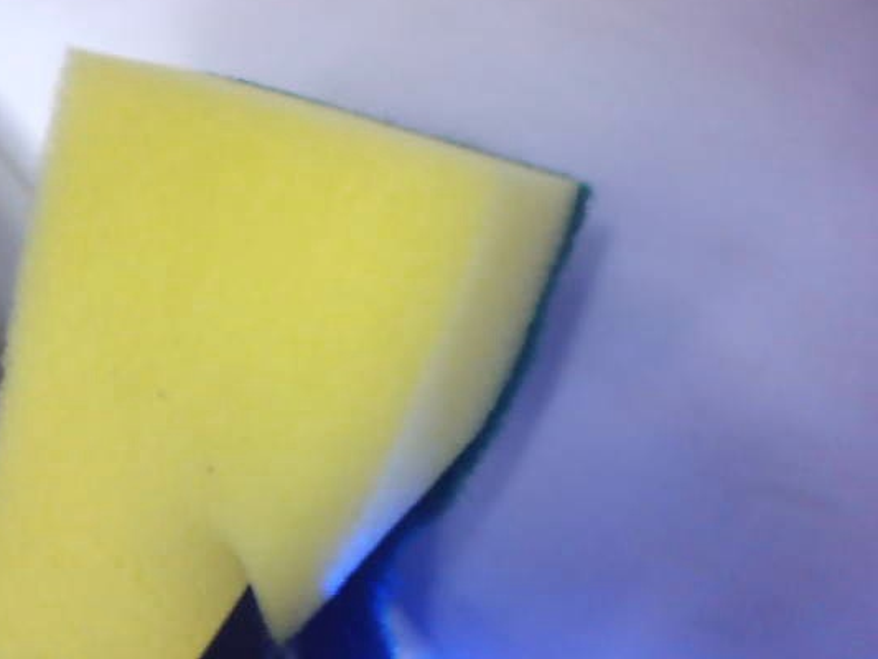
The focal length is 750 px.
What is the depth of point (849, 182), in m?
0.10
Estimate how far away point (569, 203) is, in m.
0.11
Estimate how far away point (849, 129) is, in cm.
9.5
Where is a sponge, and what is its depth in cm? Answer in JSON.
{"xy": [234, 364], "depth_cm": 9.3}
